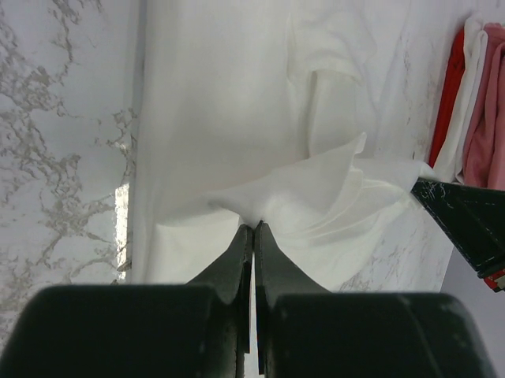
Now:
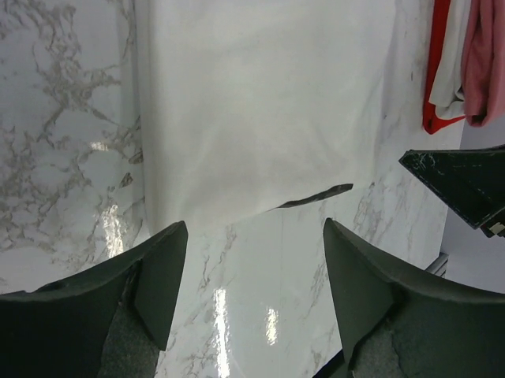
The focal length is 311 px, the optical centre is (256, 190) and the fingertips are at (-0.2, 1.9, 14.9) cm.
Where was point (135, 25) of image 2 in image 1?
[134, 160]
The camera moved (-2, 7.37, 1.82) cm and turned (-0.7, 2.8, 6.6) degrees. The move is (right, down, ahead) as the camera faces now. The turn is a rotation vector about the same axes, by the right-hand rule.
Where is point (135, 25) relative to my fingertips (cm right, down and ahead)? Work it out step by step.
In image 1: (134, 160)
Lens distortion: small
Corrected for the turn = (134, 160) rotated by (0.7, -2.8, -6.6) degrees = (113, 171)
Disparity in y = 171 - 25 = 146 px
Pixels from centre = 171 - 190 = -19 px
Depth = (focal length * move down - pixels from centre * move ahead) / disparity = (311 * 7.37 - (-19) * 1.82) / 146 = (2292.07 - (-34.58)) / 146 = 2326.65 / 146 = 15.9 cm
Right of the camera: about -6.3 cm
Down from the camera: about -8.6 cm
From the fingertips = (right, down, depth) - fingertips = (-6.3, -8.6, 15.9) - (-0.2, 1.9, 14.9) = (-6.1, -10.5, 1.0) cm
Between the fingers? no
